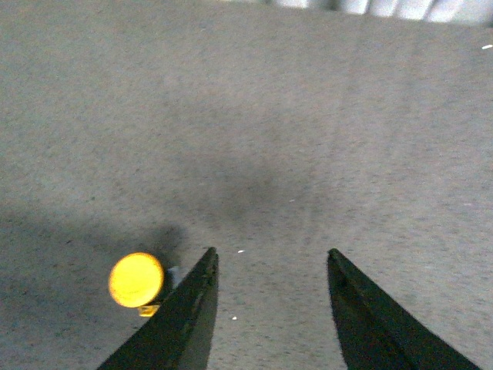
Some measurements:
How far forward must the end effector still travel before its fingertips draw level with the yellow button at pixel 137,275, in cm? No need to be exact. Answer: approx. 8cm
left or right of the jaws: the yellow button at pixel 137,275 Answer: left
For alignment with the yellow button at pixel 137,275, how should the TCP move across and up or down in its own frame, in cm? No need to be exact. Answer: 9cm left / 9cm down
